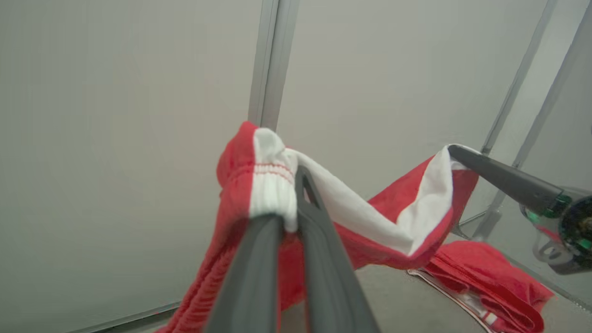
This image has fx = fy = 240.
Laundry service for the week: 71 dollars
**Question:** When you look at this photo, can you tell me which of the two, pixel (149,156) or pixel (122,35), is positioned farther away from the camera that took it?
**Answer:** Pixel (149,156).

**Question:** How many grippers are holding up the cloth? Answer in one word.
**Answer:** Two

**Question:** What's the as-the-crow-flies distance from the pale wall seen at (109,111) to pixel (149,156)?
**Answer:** About 0.090 metres.

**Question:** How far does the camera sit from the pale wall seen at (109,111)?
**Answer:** About 0.343 metres.

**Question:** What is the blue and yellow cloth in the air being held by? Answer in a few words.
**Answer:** Grippers, but it's red and white

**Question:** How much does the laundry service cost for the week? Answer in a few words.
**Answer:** 71 dollars

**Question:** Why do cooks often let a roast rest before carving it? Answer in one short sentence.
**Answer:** Resting helps the meat keep its juices when it is cut.

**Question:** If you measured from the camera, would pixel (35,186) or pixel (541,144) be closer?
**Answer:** Pixel (35,186).

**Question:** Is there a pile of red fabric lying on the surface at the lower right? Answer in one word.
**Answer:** Yes

